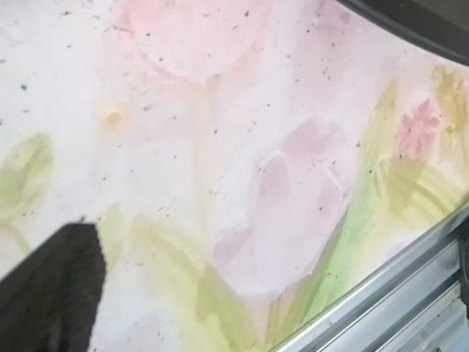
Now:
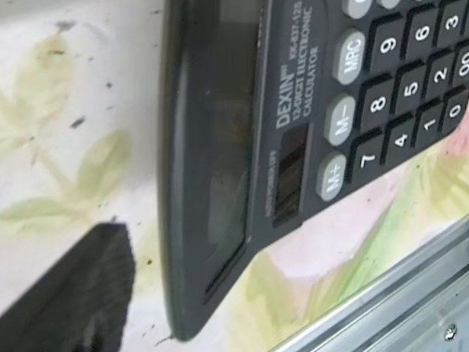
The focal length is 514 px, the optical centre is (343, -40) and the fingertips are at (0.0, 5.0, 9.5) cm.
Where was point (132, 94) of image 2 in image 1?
[49, 97]
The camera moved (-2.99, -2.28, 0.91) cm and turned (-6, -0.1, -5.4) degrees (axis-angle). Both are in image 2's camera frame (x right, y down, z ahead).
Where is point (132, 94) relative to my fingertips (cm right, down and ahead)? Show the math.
Same point in image 1: (49, 97)
Lens distortion: small
Corrected for the turn = (49, 97) rotated by (6, 0.1, 5.4) degrees = (47, 13)
Shift in x = 47 - 132 = -85 px
Pixels from centre = 47 - 343 = -296 px
Depth = (focal length · move right - pixels from centre · move ahead) / shift = (514 · (-2.99) - (-296) · 0.91) / (-85) = (-1536.86 - (-269.36)) / (-85) = -1267.5 / (-85) = 14.9 cm
Right of the camera ≈ -6.1 cm
Down from the camera ≈ 3.7 cm
Offset = (right, down, depth) - fingertips = (-6.1, 3.7, 14.9) - (0.0, 5.0, 9.5) = (-6.1, -1.3, 5.4) cm
Between the fingers? no
